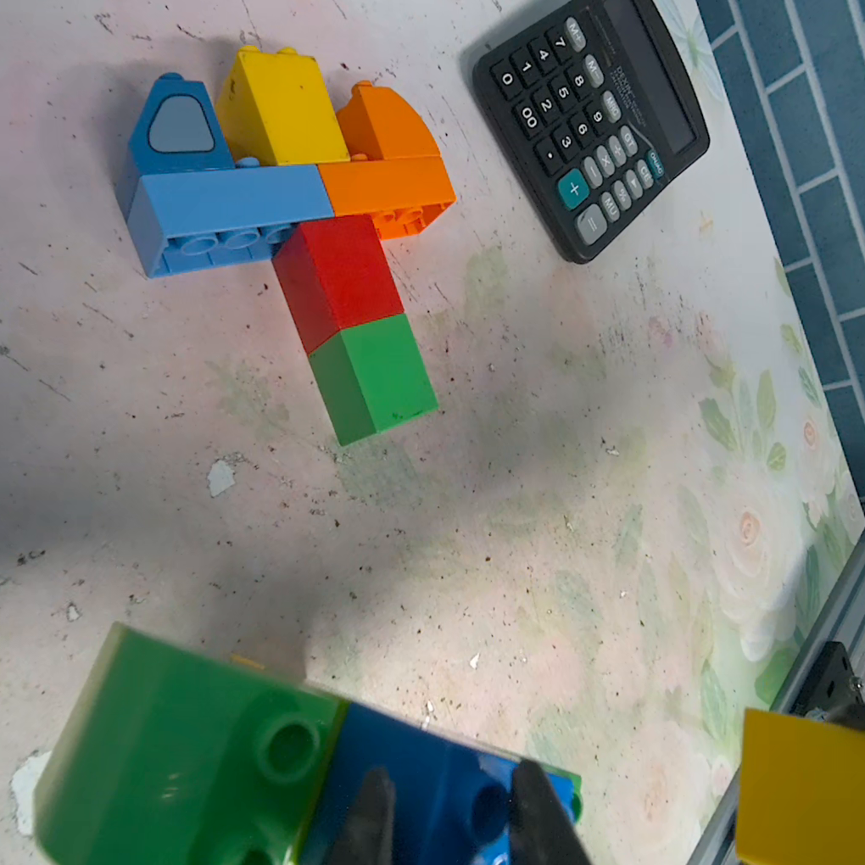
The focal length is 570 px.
If you cut the picture in two and binned the half without the yellow brick seen at (276, 109), which half, left or right, did you bin? right
In a mirrored copy of this image, which would be further left, the calculator or the lime brick seen at (365, 364)? the calculator
Which wording, farther from or closer to, turns 'the calculator is ___ the lens than the lime brick seen at (365, 364)' into an incorrect statement? closer to
Which half, top or bottom, does the calculator occupy after the frame is given a three-quarter turn anticlockwise? bottom
Pulled directly away from the camera, would the calculator lead the way ahead of the lime brick seen at (365, 364)? yes
Which way does the yellow brick seen at (276, 109) travel if it's shoved inward, toward the photo's middle, left or right? right
